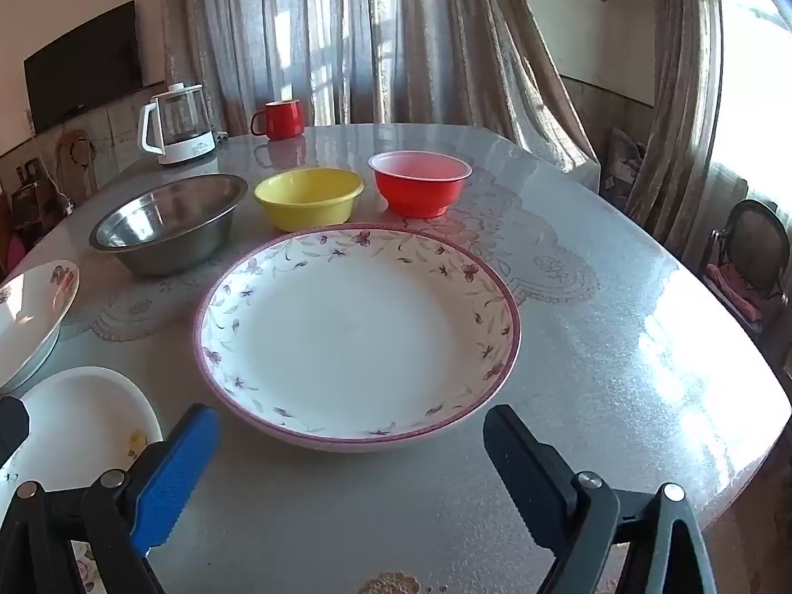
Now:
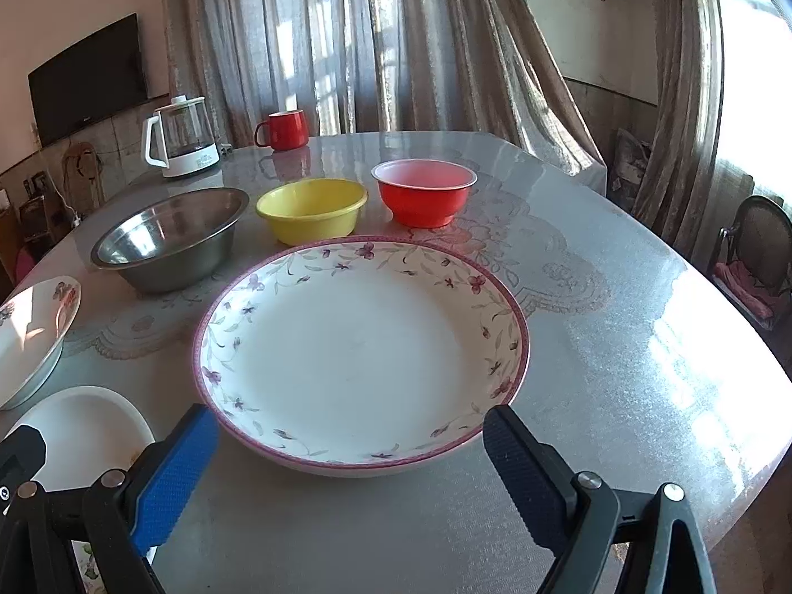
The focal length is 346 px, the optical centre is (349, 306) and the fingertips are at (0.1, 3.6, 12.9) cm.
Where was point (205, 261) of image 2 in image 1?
[203, 246]
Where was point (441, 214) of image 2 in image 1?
[435, 205]
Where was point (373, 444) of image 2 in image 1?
[370, 422]
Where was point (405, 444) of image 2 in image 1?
[401, 422]
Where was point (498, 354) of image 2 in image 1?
[489, 339]
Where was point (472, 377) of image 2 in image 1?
[464, 360]
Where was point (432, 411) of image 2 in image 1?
[426, 390]
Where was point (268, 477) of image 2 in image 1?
[268, 452]
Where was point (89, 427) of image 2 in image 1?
[86, 407]
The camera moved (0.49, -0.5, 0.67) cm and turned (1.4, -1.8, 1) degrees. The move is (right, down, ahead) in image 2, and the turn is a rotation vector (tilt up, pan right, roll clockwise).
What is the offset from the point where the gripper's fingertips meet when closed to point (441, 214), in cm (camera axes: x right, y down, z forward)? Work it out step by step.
Match in image 1: (435, 205)
Lens distortion: small
Without the rotation = (435, 205) rotated by (-1.4, 1.8, -1) degrees = (444, 212)
Parallax in x = 444 - 441 = 3 px, too small to triangulate
Estimated depth ≈ 33.7 cm
Right of the camera ≈ 9.4 cm
Down from the camera ≈ -9.4 cm
From the fingertips = (right, down, depth) - fingertips = (9.4, -9.4, 33.7) - (0.1, 3.6, 12.9) = (9.3, -13.0, 20.8) cm
Would the fingertips close on that exact spot? no
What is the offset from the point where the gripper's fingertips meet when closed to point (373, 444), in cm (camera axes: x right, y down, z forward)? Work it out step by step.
Match in image 1: (370, 422)
Lens distortion: too large to triangulate
Estimated depth ≈ 16.0 cm
Right of the camera ≈ 1.2 cm
Down from the camera ≈ 6.8 cm
From the fingertips = (right, down, depth) - fingertips = (1.2, 6.8, 16.0) - (0.1, 3.6, 12.9) = (1.1, 3.2, 3.1) cm
Would the fingertips close on that exact spot? no
